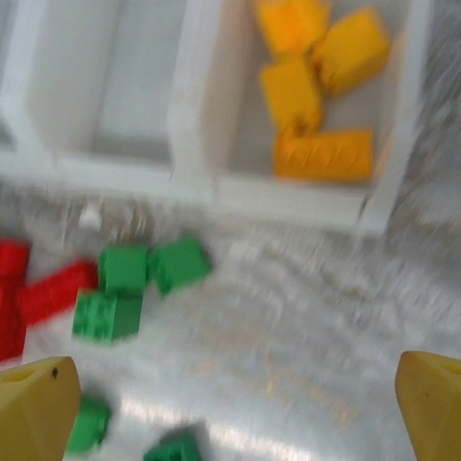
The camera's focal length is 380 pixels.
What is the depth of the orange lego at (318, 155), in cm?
25.2
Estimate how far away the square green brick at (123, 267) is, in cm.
27.7
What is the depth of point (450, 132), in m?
0.248
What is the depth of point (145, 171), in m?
0.250
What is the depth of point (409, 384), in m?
0.087
